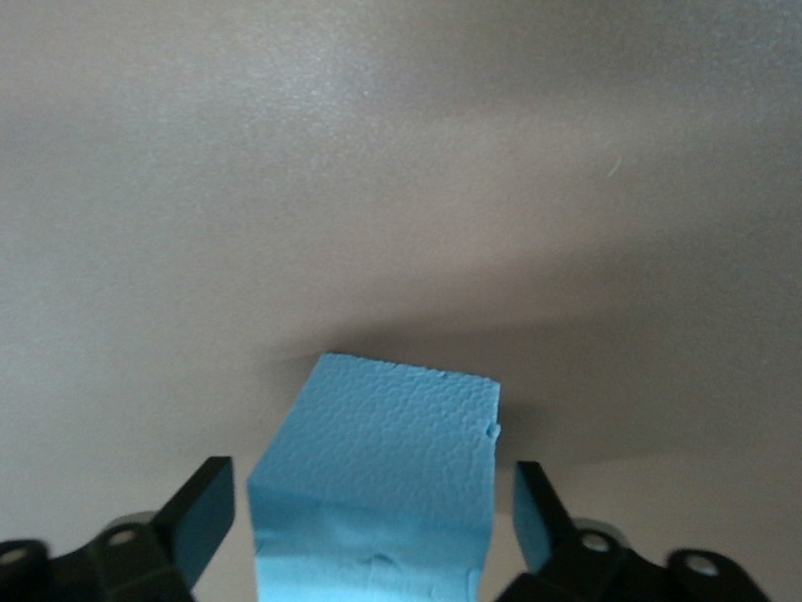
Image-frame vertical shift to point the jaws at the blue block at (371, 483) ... Up.
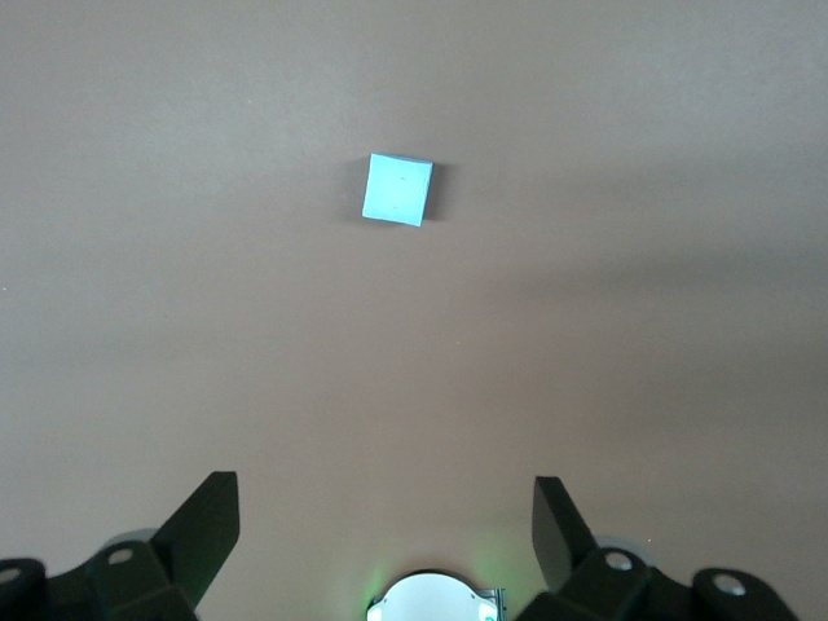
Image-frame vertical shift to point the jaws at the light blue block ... Up.
